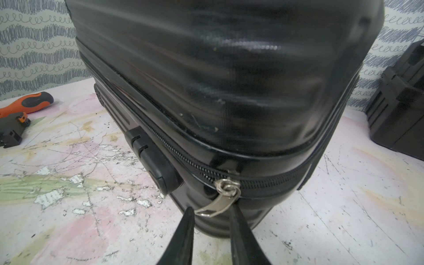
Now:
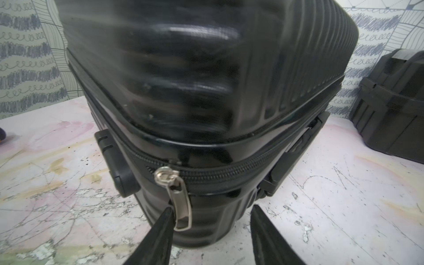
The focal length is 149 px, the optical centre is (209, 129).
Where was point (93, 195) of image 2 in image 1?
[110, 149]
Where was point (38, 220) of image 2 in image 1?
[74, 160]
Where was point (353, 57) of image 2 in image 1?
[378, 43]
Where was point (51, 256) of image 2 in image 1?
[81, 182]
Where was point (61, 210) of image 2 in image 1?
[88, 156]
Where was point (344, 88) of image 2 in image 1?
[364, 78]
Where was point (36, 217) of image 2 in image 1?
[73, 158]
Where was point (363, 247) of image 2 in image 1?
[322, 219]
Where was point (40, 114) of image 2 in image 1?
[77, 86]
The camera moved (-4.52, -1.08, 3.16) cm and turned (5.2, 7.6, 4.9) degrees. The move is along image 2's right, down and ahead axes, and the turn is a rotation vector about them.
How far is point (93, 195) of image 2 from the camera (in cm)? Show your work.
Match in image 1: (110, 149)
Lens distortion: small, but non-square pixels can throw off triangulation
Estimated depth ≈ 19.5 cm
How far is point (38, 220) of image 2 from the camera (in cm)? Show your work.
Match in image 1: (74, 160)
Lens distortion: small, but non-square pixels can throw off triangulation
Estimated depth ≈ 16.6 cm
